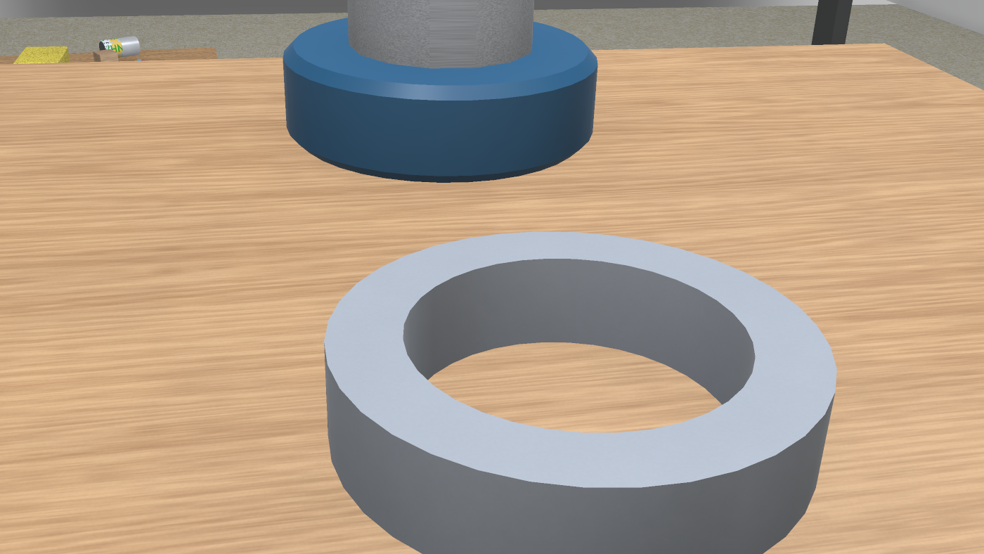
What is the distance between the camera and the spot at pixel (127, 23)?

approx. 167.5 inches

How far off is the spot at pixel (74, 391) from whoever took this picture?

approx. 9.9 inches

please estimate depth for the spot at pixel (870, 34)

approx. 176.5 inches

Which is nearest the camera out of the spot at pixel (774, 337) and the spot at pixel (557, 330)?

the spot at pixel (774, 337)

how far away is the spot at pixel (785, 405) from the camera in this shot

approx. 8.3 inches

